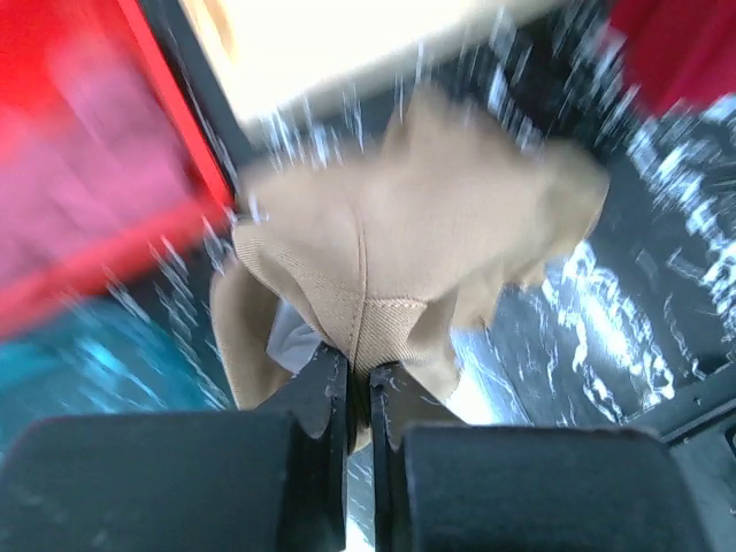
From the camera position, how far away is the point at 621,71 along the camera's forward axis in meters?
0.490

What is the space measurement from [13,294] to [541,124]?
56.7 cm

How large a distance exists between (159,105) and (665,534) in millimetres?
532

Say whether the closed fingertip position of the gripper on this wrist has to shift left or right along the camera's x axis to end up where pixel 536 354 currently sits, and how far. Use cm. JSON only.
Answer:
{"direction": "right", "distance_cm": 17.2}

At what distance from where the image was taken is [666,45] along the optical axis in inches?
13.52

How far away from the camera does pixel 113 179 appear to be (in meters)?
0.454

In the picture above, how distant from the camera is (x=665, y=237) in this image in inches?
18.49

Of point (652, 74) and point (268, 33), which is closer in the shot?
point (652, 74)

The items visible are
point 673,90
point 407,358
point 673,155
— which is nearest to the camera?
point 407,358

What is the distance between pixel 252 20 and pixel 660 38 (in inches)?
15.69

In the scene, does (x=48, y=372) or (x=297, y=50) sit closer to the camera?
(x=48, y=372)

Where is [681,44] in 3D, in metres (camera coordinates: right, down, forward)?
(0.232, -0.175, 0.330)

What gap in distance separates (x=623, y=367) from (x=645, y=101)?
25.5 centimetres

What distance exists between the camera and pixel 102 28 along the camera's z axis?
459 mm

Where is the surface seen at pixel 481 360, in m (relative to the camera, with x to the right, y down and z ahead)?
(0.114, 0.082, 0.456)

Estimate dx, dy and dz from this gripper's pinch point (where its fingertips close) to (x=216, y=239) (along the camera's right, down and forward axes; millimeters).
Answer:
(-158, -61, 318)

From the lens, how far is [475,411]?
0.079 meters

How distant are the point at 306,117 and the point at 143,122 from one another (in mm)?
163

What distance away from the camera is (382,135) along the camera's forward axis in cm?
48.3

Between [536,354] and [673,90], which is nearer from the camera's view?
[673,90]

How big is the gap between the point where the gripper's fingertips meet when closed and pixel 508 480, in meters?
0.114

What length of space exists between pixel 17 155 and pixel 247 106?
9.84 inches

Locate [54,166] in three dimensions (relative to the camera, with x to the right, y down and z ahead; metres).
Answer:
(-0.315, -0.114, 0.443)

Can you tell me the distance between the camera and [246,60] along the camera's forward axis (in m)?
0.486

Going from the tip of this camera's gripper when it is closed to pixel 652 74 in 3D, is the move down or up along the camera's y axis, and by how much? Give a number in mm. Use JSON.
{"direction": "up", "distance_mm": 187}

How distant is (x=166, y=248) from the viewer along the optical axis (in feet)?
1.455

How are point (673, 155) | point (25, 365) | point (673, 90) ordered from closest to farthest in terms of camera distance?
point (673, 90), point (25, 365), point (673, 155)
